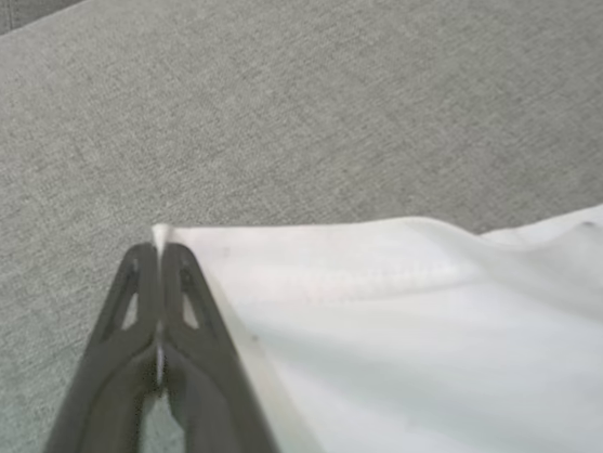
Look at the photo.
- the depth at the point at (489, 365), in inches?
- Around 6 inches
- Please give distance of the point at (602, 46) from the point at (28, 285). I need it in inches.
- Around 8 inches
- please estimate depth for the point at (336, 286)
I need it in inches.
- Around 6 inches
